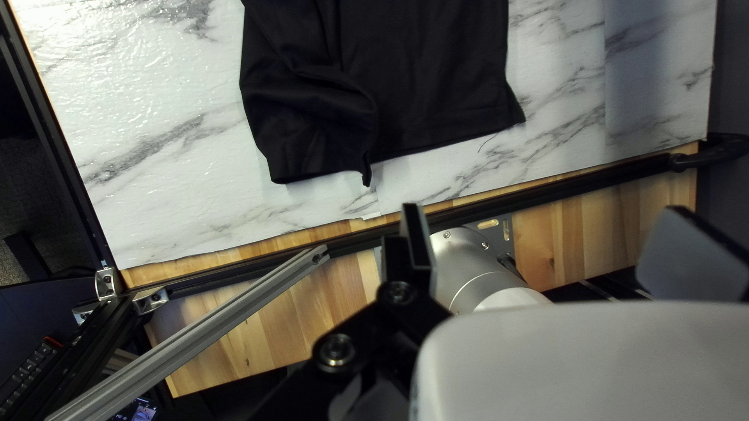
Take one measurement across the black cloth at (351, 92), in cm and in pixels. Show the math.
Physical span ≈ 30.7 cm
Opposite edges: (241, 92), (512, 92)
Apparent span = 512 − 241 = 271 px
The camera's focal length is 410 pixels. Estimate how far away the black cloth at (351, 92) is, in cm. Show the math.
Depth = focal length × physical span / apparent span = 410 × 30.7 / 271 = 46.4 cm
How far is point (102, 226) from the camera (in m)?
0.447
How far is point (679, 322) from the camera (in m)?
0.076
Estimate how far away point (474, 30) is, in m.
0.459
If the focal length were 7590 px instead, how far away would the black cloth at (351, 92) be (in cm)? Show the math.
Depth = focal length × physical span / apparent span = 7590 × 30.7 / 271 = 859.8 cm
